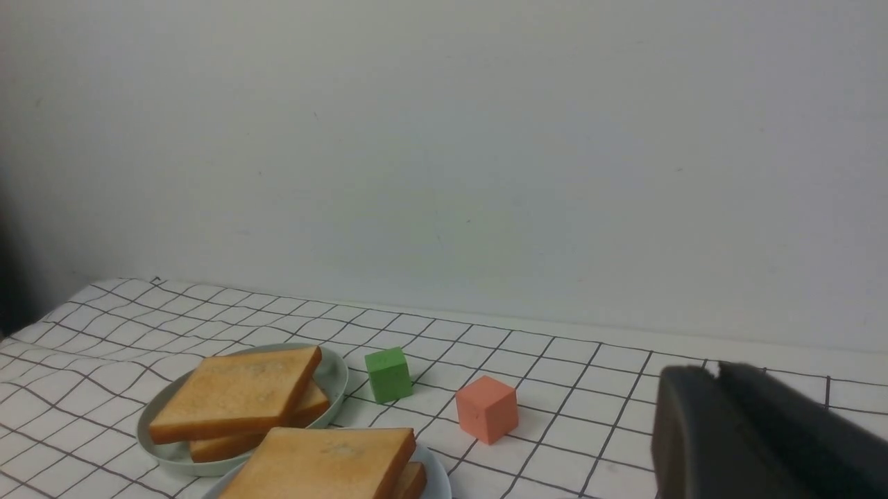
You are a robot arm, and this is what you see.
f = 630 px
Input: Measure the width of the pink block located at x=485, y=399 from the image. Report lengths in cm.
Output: It measures about 5.6 cm.
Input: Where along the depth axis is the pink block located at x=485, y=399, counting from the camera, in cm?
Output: I'd estimate 50.4 cm.
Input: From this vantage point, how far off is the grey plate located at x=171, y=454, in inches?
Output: The grey plate located at x=171, y=454 sits about 20.8 in away.
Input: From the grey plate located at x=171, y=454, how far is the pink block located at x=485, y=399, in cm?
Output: About 26.8 cm apart.
